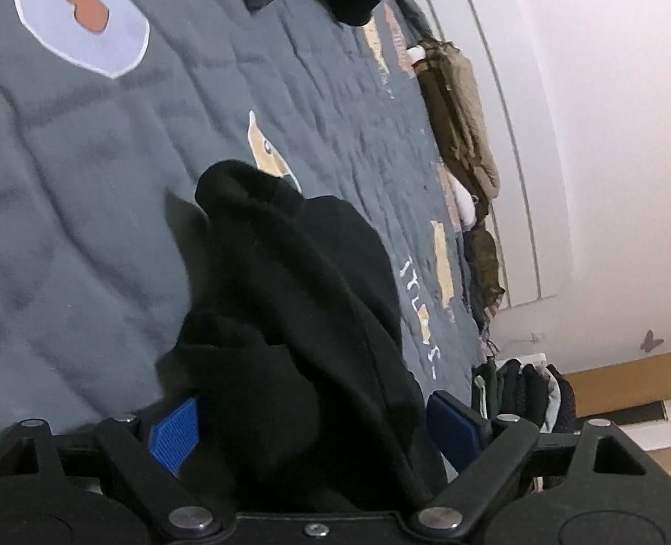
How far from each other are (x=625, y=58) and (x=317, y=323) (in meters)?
2.056

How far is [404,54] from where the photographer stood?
1211mm

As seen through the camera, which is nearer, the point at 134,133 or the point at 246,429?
the point at 246,429

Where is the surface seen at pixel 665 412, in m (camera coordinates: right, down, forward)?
(1.768, 0.710, 1.660)

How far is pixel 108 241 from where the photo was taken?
0.129 metres

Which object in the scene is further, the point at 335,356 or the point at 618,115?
the point at 618,115

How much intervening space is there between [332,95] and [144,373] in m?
0.352

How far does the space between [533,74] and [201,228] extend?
180.9 cm

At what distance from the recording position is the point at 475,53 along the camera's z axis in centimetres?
152.2

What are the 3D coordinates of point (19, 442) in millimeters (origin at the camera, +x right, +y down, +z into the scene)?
(-71, 38, 70)

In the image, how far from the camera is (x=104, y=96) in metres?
0.131

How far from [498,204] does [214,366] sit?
73.74 inches

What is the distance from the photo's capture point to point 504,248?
6.202ft

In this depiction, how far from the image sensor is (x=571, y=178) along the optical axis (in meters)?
1.713

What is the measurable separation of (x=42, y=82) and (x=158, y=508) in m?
0.129

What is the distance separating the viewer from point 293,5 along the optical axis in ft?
1.168

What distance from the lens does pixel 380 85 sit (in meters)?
0.678

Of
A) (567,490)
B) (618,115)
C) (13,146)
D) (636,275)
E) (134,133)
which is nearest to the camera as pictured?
(567,490)

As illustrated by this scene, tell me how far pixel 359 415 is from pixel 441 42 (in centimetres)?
155.0

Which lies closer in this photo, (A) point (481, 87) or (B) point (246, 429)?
(B) point (246, 429)

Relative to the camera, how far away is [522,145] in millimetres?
1664

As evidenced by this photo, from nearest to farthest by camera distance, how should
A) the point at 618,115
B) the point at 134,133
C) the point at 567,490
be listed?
the point at 567,490 < the point at 134,133 < the point at 618,115

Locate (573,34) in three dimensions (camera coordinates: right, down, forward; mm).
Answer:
(1034, -1034, 1411)
